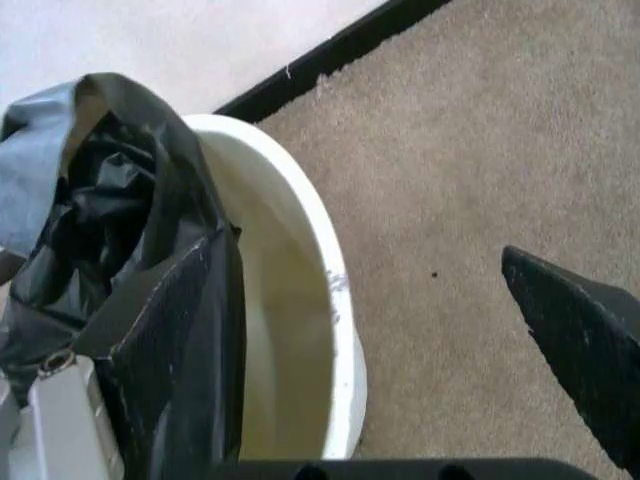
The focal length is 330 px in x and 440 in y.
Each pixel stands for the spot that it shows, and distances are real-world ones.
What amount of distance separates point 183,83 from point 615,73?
23.59 inches

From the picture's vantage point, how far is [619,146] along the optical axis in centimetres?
40.0

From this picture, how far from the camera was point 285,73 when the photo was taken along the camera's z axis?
52.3cm

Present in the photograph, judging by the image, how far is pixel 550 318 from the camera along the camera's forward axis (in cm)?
9.3

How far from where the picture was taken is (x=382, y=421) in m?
0.393

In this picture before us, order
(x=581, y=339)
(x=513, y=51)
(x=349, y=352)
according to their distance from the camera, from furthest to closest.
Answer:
(x=513, y=51), (x=349, y=352), (x=581, y=339)

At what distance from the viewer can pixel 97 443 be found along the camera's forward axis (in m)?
0.057

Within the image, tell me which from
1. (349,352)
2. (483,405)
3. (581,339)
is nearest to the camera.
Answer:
(581,339)

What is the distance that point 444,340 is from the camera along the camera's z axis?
0.398 metres

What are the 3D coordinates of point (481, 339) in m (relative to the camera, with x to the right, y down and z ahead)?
(0.197, 0.087, 0.386)

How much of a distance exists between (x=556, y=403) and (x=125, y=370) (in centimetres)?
42.4

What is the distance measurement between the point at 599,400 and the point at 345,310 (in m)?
0.100

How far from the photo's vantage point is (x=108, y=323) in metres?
0.076

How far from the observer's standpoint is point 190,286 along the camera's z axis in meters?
0.104

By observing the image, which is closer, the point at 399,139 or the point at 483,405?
the point at 483,405

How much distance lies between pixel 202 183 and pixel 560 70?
1.648 feet

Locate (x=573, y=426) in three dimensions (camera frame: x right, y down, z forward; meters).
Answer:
(0.270, 0.146, 0.338)

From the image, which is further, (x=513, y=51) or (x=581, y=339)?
(x=513, y=51)

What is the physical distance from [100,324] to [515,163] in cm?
48.3

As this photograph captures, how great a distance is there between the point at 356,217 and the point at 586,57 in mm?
355

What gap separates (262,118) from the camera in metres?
0.564

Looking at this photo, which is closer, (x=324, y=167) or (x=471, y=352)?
(x=471, y=352)

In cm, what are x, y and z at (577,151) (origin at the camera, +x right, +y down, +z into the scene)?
(33.4, -8.7, 41.2)
